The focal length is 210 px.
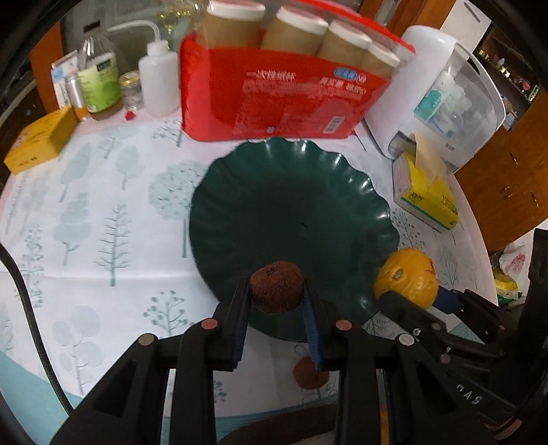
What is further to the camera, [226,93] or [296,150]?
[296,150]

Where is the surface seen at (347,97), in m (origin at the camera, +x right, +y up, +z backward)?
(0.099, 0.179, -0.225)

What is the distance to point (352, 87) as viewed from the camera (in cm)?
20.9

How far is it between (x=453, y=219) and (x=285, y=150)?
0.306 meters

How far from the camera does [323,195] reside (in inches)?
10.09

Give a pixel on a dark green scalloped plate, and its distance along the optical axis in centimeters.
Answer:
(295, 192), 24.8 centimeters

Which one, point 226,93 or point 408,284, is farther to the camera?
point 226,93

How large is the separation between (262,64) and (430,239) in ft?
1.156

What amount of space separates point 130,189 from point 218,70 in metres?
0.166

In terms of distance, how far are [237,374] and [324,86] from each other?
0.321m

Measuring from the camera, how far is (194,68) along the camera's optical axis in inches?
5.94

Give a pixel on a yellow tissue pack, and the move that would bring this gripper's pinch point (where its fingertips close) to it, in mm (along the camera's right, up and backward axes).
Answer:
(425, 195), offset (233, 91, -127)

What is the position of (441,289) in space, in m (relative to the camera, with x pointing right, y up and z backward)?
(0.141, -0.048, -0.129)

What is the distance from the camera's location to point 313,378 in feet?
0.483

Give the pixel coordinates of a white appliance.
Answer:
(445, 99)

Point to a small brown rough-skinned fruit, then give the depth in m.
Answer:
(276,287), 0.106 m

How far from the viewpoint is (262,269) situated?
113 millimetres

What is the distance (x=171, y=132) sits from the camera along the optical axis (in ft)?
0.848

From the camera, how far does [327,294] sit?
202 mm

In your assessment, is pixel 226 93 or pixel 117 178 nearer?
pixel 226 93

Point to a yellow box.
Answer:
(41, 140)

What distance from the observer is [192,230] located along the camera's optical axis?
181 mm
